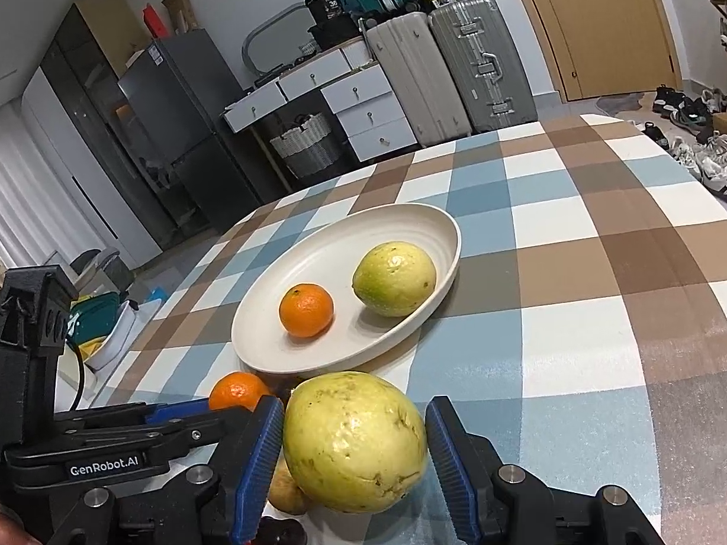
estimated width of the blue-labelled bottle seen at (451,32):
blue-labelled bottle not found
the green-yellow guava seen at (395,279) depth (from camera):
216 millimetres
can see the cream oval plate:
true
